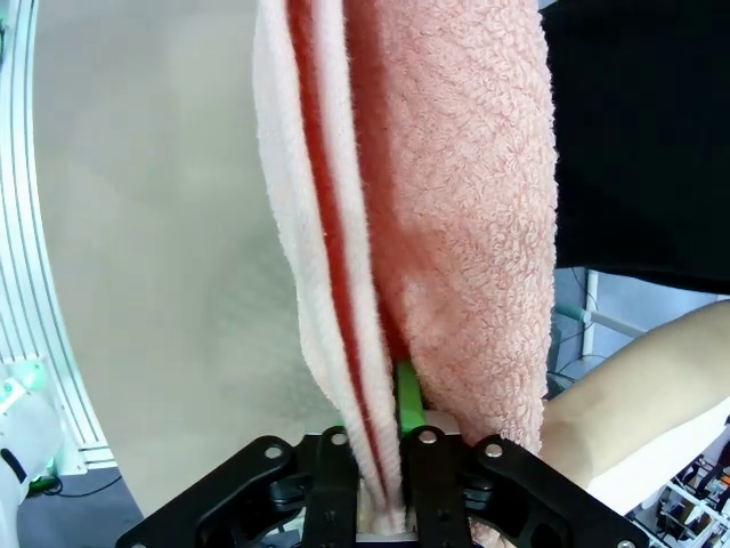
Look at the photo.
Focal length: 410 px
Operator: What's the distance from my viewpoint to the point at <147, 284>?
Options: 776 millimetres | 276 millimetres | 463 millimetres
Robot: 463 millimetres
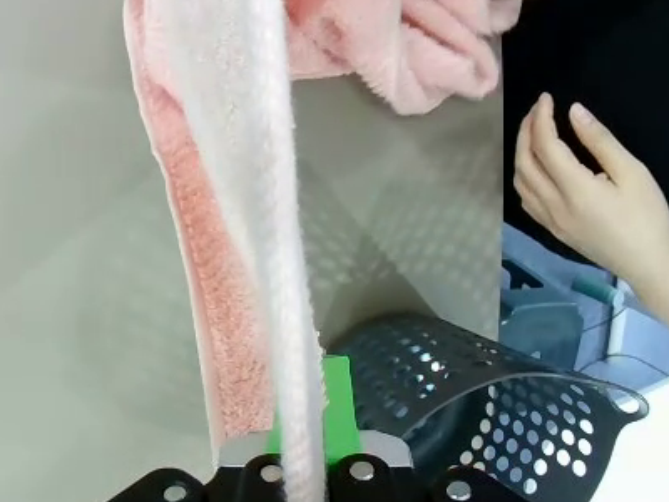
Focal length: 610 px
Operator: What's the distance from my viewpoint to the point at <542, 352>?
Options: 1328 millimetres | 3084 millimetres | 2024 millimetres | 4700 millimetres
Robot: 1328 millimetres
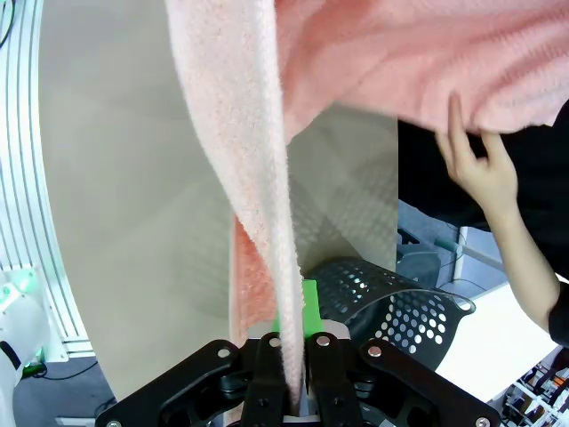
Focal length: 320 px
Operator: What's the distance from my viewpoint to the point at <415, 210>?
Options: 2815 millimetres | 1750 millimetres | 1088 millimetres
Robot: 1750 millimetres
